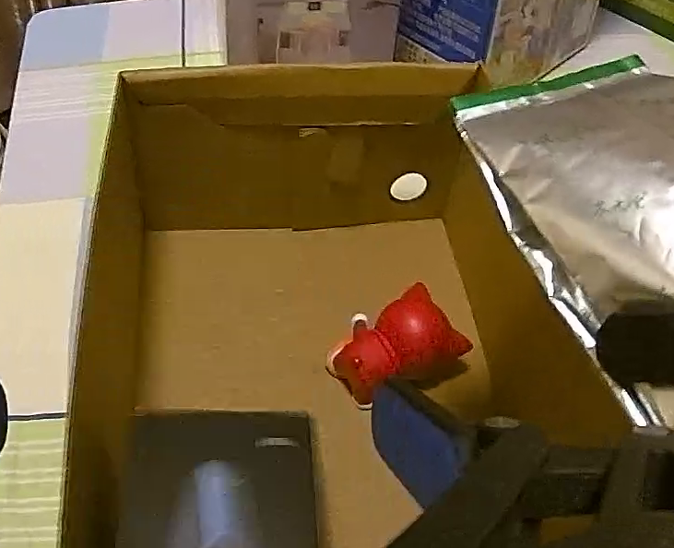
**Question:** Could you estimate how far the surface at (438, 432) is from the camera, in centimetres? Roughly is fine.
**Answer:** About 12 cm.

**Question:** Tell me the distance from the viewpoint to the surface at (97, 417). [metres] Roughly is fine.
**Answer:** About 0.27 m.

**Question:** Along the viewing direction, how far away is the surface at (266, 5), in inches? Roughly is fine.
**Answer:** About 19 in.

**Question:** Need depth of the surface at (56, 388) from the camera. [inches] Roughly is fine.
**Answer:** About 15 in.

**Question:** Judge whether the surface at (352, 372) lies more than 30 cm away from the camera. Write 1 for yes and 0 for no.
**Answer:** 1

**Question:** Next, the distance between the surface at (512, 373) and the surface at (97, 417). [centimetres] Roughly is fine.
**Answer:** About 22 cm.

